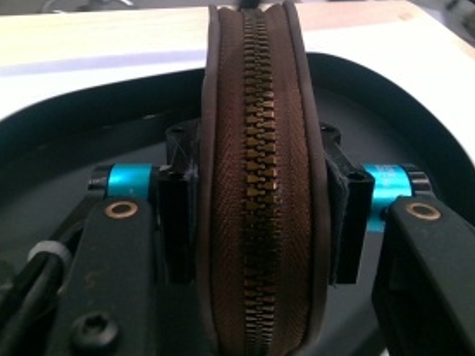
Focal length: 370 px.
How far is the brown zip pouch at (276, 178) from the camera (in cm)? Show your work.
Physical size ≈ 2.8 cm
Opposite edges: (200, 178), (326, 178)
Apparent size = 326 − 200 = 126 px
Distance from the camera = focal length × physical size ÷ apparent size = 370 × 2.8 ÷ 126 = 8.2 cm
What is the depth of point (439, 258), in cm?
6.1
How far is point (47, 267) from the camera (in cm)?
6.7
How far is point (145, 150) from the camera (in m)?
0.193
